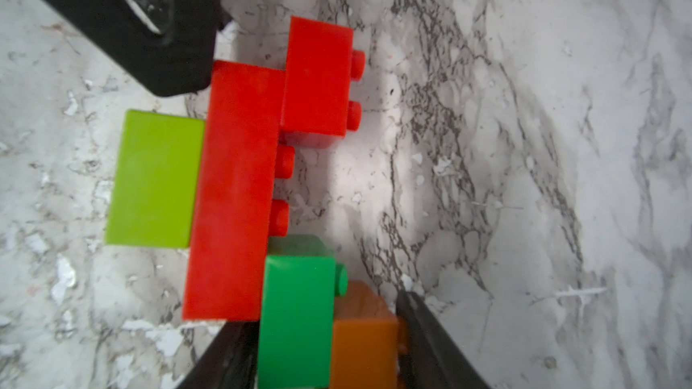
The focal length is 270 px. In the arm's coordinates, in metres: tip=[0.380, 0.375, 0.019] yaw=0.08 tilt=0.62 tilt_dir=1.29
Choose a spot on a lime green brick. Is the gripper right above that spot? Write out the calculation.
Lime green brick: pixel (159, 159)
Where the gripper would land: (325, 311)
Gap right in the picture ≈ -0.049 m
Gap up in the picture ≈ 0.047 m
Picture right, in the arm's axes = (cos(yaw), sin(yaw)) = (cos(0.08), sin(0.08)) = (0.997, 0.080)
Picture up, in the arm's axes = (-sin(yaw), cos(yaw)) = (-0.080, 0.997)
Move = gap right × picture right + gap up × picture up = -0.049 × (0.997, 0.080) + 0.047 × (-0.080, 0.997) = (-0.053, 0.043) m
Target = tip + move = (0.380, 0.375) + (-0.053, 0.043) = (0.327, 0.418) m
Length of the move = √((-0.053)² + 0.043²) = 0.068 m
Lined up (within 0.02 m)? 0.068 ≥ 0.02, so no
